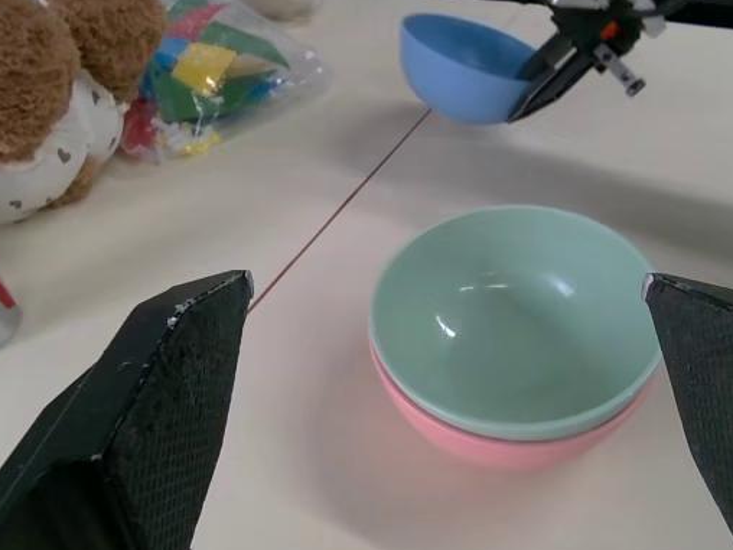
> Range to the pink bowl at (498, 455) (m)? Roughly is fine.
0.22
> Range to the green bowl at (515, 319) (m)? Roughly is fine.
0.30
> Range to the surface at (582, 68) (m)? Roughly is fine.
0.36
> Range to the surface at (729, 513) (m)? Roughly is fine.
0.08
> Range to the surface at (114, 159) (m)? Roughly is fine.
0.45
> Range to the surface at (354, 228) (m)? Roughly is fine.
0.38
